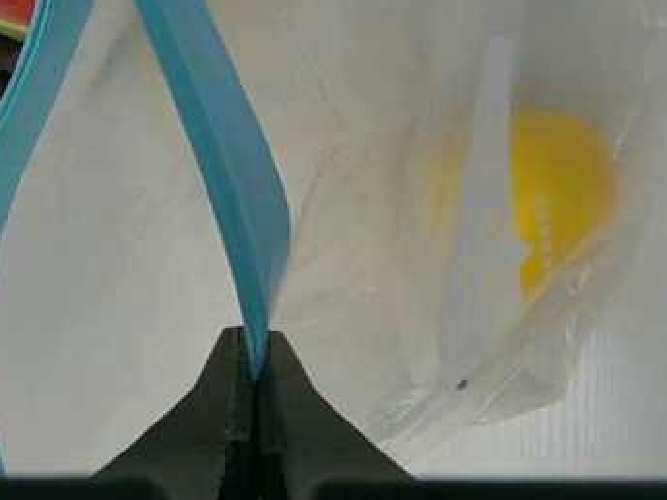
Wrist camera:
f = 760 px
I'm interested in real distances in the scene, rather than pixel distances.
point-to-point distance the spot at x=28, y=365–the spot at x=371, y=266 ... 21.0 centimeters
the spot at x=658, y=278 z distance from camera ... 33.4 centimeters
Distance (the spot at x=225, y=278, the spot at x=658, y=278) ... 19.7 centimeters
